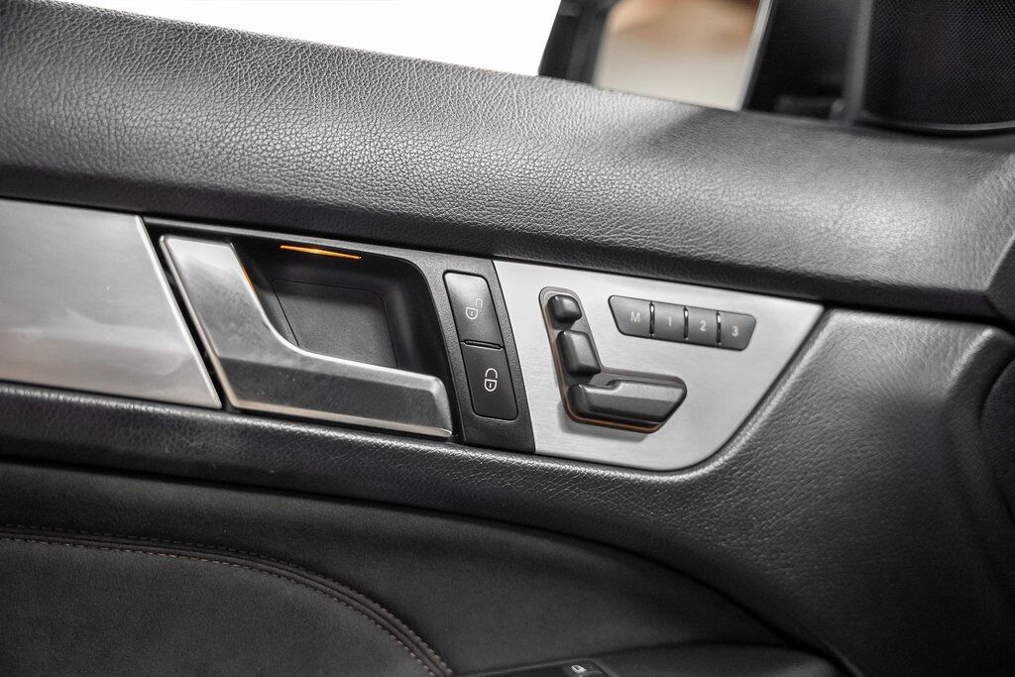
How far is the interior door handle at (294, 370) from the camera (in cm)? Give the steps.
Opposite edges: (161, 247), (451, 436)
Actual size ≈ 14.8 cm
Size in pixels = √((451 − 161)² + (436 − 247)²) = 346 px
Focal length ≈ 1100 px
Distance from the camera = focal length × actual size / size in pixels = 1100 × 14.8 / 346 = 47.1 cm
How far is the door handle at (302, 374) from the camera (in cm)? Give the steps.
Opposite edges: (160, 241), (452, 431)
Actual size ≈ 14.9 cm
Size in pixels = √((452 − 160)² + (431 − 241)²) = 348 px
Distance from the camera = focal length × actual size / size in pixels = 1100 × 14.9 / 348 = 47.1 cm
